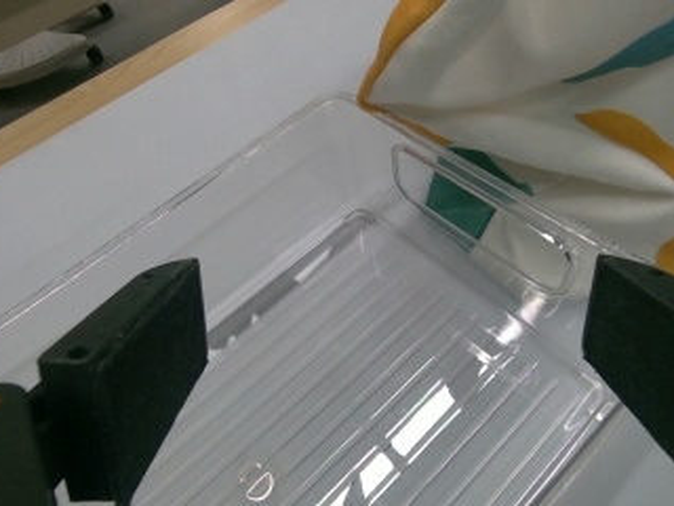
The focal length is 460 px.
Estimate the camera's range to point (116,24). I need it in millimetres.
1819
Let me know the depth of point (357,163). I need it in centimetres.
27.8
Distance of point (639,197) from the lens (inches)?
7.0
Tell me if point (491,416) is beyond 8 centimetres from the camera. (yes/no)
Yes.
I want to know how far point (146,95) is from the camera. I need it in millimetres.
367
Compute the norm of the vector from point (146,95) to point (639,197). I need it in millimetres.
347
